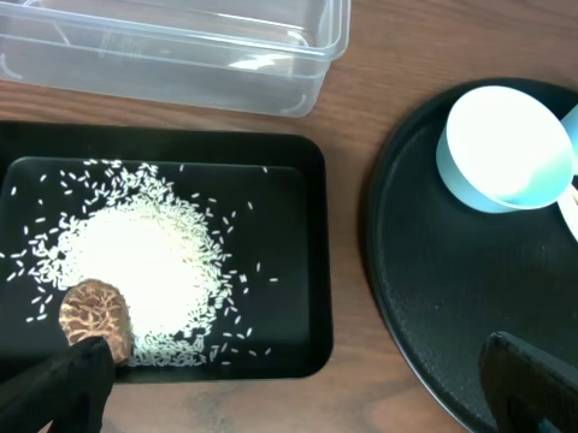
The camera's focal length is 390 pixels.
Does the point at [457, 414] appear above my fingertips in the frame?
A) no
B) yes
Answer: A
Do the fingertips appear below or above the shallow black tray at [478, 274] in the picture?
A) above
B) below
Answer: B
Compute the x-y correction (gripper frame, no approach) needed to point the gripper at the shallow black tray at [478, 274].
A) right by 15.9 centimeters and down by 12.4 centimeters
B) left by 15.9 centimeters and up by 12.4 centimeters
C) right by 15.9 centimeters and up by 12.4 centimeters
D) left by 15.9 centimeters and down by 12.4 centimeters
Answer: A
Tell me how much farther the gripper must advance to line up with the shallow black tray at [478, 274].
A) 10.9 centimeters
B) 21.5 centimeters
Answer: B
